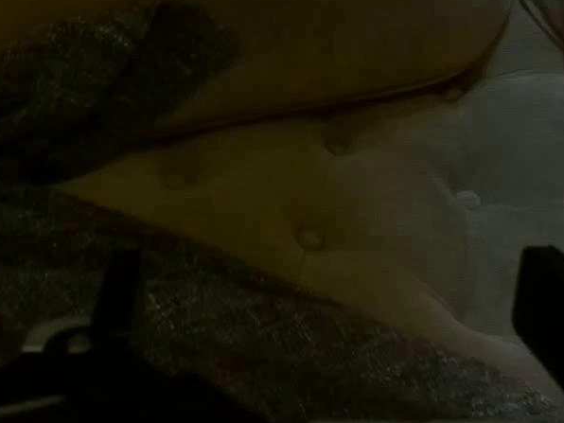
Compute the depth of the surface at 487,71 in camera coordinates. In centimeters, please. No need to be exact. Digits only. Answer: 69
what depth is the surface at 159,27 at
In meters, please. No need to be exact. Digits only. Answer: 0.52
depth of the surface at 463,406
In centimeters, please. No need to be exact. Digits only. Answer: 42
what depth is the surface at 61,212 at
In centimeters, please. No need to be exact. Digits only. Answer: 49
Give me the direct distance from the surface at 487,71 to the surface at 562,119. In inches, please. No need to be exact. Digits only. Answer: 4
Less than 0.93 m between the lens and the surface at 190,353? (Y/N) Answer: Y
